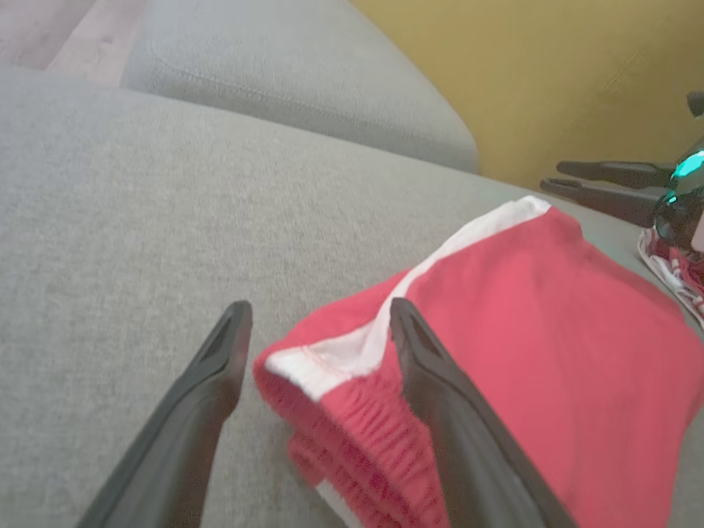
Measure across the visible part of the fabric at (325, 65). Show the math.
Physical size: about 50.0 cm
Opposite edges: (144, 21), (439, 93)
Size in pixels = sqrt((439 - 144)^2 + (93 - 21)^2) = 304 px
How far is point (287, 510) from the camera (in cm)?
11.8
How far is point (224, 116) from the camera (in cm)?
28.8
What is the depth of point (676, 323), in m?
0.229
